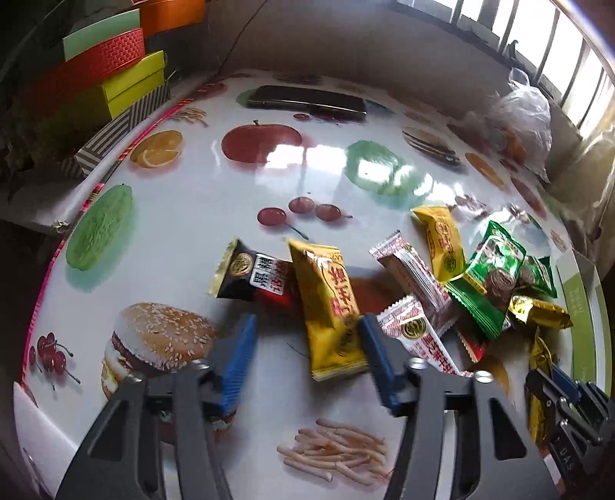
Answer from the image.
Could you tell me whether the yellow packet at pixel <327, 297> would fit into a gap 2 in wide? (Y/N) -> Y.
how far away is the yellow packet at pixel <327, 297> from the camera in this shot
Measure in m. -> 0.113
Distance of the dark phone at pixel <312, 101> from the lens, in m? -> 0.265
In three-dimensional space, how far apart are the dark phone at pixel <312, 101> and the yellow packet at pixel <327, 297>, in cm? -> 27.4
